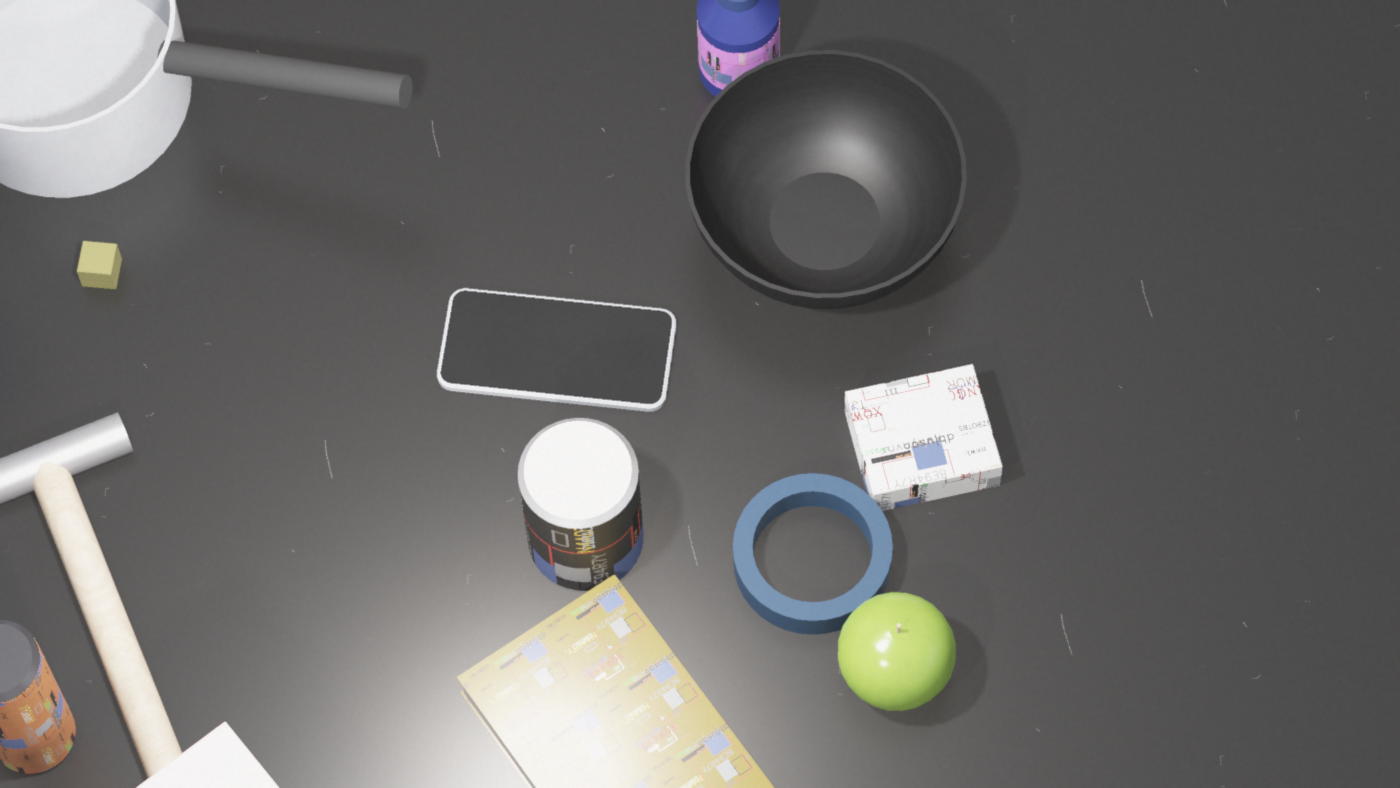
A straight line from the cube at (99, 265) to the phone at (557, 350) would be 0.3 m long.
A straight line from the bowl at (825, 178) to the box at (923, 438) would be 0.2 m long.
A straight line from the spot at pixel (220, 47) to the spot at pixel (398, 340) would be 0.2 m long.
